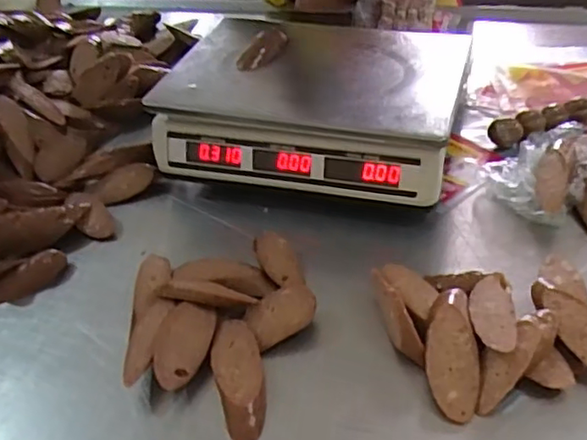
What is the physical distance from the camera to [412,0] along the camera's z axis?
37.50 inches

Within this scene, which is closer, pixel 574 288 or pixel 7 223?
pixel 574 288

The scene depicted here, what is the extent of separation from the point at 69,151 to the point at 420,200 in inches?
17.24

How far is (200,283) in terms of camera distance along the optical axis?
54.1 cm

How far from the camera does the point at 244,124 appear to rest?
618mm

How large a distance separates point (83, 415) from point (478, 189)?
44.4cm

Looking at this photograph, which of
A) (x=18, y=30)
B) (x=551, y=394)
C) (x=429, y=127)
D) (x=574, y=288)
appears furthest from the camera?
(x=18, y=30)

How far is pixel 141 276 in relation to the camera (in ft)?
1.86

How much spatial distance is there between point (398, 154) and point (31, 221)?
380 mm

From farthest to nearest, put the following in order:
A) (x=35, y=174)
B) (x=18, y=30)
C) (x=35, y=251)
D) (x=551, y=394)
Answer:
(x=18, y=30)
(x=35, y=174)
(x=35, y=251)
(x=551, y=394)

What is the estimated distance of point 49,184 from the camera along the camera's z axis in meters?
0.71

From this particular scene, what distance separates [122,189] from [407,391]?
40.6 centimetres

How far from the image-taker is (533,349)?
1.452ft

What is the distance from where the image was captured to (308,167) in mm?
629

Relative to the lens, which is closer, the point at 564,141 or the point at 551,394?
the point at 551,394

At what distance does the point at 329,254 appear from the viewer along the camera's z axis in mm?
591

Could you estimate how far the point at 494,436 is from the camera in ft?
1.39

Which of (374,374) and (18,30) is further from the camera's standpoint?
(18,30)

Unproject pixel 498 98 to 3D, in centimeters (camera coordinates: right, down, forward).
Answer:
(27.2, -16.1, 78.0)

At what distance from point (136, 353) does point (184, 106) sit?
10.80 inches

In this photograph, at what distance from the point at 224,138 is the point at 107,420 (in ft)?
1.01

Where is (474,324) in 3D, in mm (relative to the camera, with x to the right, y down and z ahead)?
(144, 83, 468)

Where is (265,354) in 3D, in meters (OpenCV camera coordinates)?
(-0.023, 0.112, 0.496)
